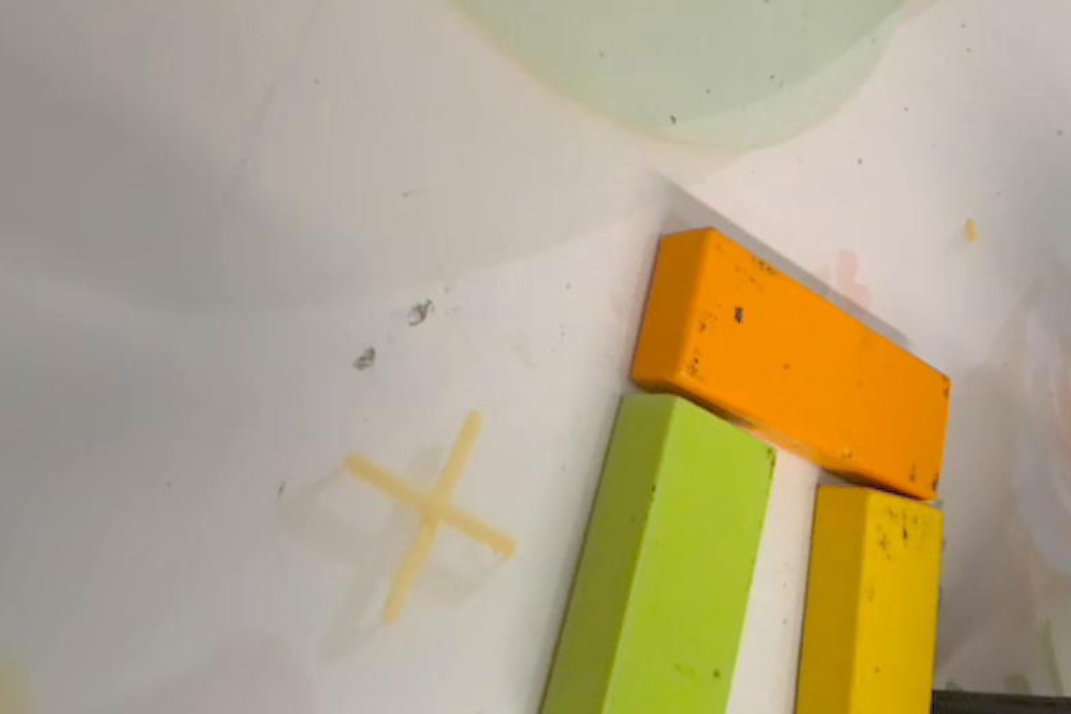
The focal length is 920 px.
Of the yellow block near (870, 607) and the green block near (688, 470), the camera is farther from the yellow block.
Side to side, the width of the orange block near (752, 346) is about 0.029 m.
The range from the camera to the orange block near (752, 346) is 0.177 m.
